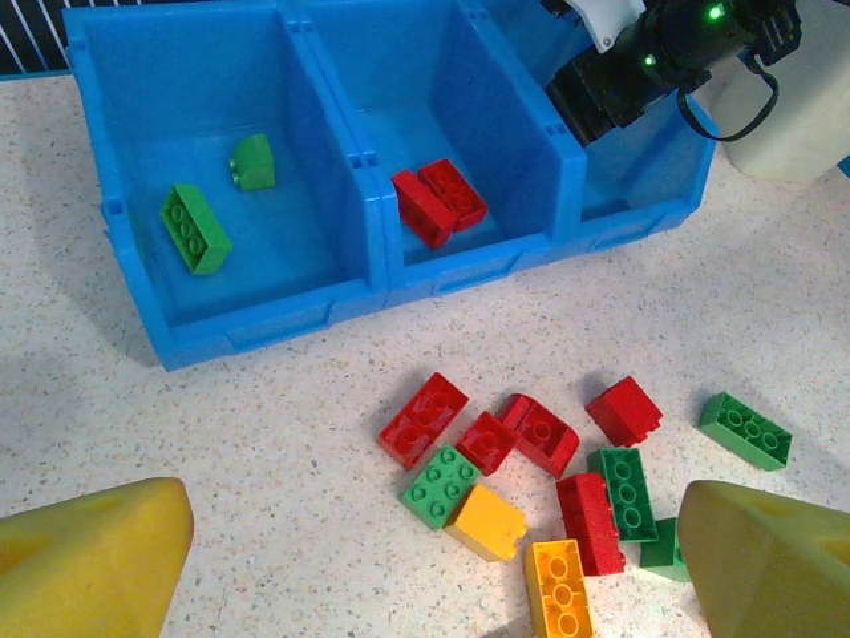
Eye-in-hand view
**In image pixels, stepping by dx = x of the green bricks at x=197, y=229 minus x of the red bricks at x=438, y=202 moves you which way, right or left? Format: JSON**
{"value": "left"}

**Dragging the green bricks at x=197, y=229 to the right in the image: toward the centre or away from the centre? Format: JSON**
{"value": "toward the centre"}

